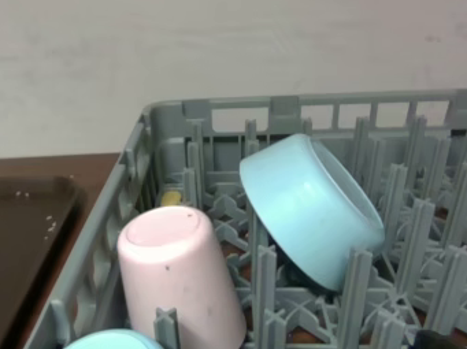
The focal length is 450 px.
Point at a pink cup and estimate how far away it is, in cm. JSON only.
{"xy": [173, 262], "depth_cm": 23.9}
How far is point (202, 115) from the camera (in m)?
0.485
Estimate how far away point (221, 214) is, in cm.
44.8
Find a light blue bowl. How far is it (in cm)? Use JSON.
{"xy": [310, 200], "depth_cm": 27.6}
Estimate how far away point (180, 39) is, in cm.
54.8
